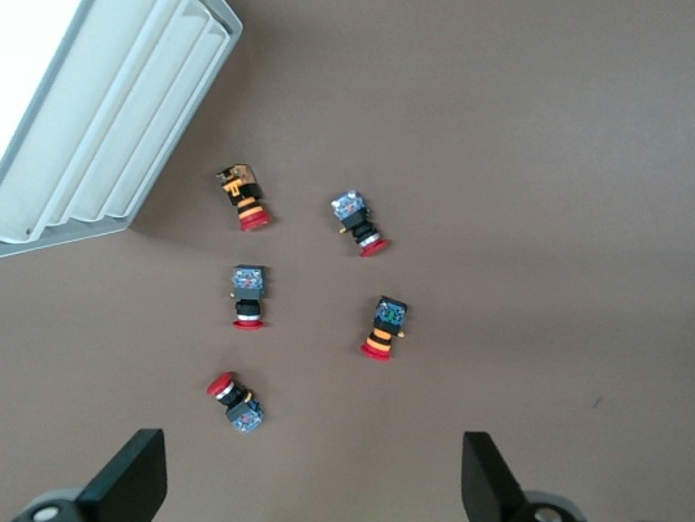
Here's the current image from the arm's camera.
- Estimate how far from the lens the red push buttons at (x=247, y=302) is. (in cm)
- 63.4 centimetres.
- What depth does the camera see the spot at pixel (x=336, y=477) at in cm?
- 68.7 centimetres.
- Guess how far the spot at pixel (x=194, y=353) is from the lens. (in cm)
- 66.4 centimetres.
